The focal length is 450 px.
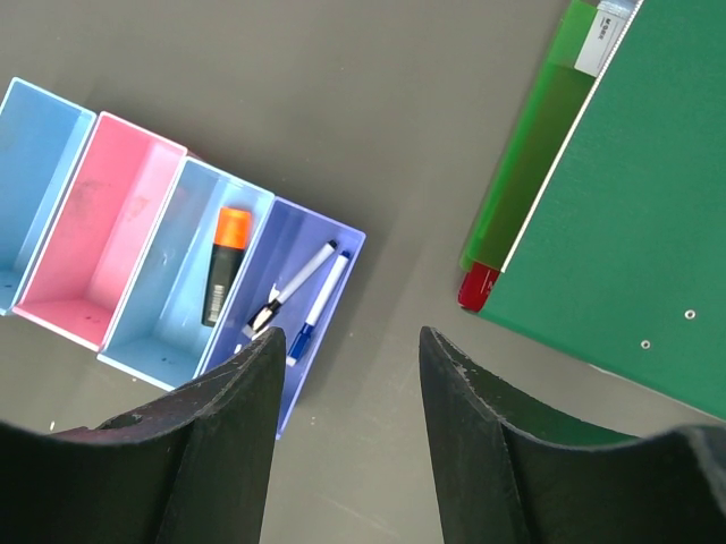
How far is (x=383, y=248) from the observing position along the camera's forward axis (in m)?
0.399

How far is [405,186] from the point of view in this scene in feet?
1.306

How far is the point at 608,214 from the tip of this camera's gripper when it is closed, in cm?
23.3

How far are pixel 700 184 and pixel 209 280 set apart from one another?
373 millimetres

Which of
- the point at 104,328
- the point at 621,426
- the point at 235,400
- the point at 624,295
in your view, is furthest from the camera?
the point at 621,426

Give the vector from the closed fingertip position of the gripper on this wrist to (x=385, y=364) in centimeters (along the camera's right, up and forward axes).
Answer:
(2.4, -6.0, 25.2)

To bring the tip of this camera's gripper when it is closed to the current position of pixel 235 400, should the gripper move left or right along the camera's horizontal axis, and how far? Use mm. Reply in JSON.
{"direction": "left", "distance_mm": 21}

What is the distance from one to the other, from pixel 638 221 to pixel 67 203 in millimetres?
413

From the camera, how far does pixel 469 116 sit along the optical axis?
0.395 meters

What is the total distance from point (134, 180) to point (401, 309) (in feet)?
0.878

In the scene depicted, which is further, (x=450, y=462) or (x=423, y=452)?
(x=423, y=452)

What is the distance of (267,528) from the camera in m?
0.407

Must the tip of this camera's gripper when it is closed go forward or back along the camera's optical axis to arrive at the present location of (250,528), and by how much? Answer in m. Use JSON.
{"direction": "back", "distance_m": 0.050}

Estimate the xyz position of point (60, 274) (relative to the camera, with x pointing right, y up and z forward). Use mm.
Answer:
(-248, 1, 362)

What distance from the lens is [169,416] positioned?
0.076m

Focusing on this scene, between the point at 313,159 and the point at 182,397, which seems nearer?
the point at 182,397

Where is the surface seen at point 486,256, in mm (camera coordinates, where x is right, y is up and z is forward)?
(107, 17, 385)

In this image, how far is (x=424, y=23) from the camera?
0.394 meters

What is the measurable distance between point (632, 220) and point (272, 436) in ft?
0.920

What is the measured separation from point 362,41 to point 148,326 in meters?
0.316

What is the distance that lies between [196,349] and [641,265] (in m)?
0.363

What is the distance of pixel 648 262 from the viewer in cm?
30.0

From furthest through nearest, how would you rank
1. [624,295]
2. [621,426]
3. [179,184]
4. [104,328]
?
[621,426], [104,328], [179,184], [624,295]

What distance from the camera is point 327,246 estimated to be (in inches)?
15.26

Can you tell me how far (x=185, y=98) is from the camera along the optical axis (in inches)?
15.82

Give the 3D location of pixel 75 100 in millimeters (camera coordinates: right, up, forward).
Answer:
(-264, 162, 404)

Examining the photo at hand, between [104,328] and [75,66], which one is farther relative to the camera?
[75,66]
